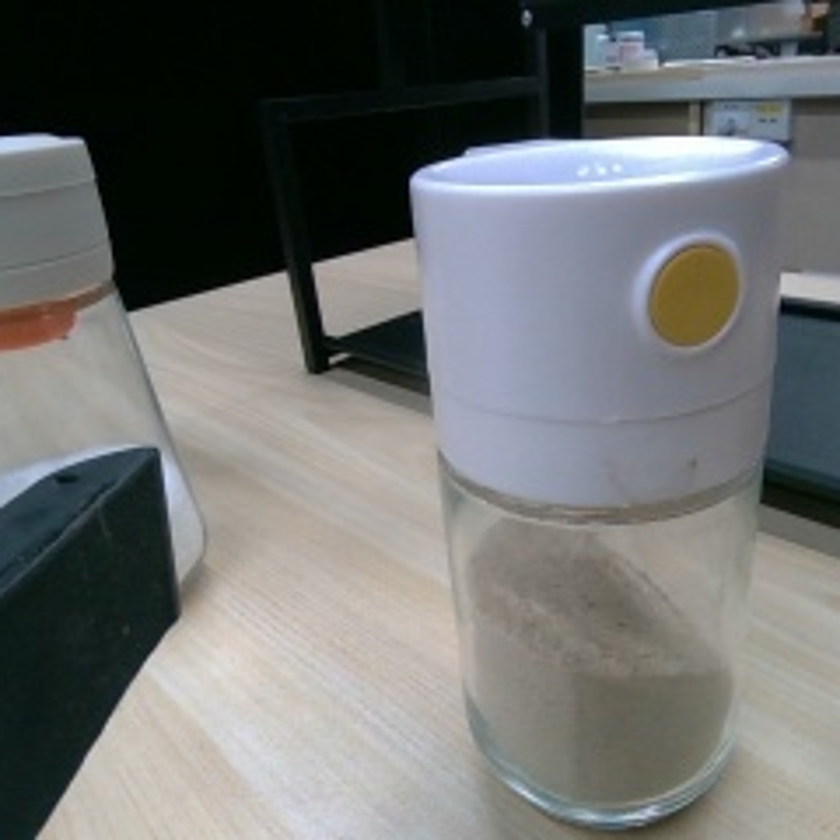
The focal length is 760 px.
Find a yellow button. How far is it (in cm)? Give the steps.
Position in the image: (694, 295)
Edge pixels: (693, 246), (693, 344)
Span in pixels = 344 − 246 = 98 px
Physical span ≈ 1.4 cm
Distance from the camera = focal length × physical span / span in pixels = 760 × 1.4 / 98 = 10.9 cm
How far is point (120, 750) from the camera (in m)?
0.186
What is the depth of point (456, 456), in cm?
13.1
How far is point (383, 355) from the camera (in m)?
0.396
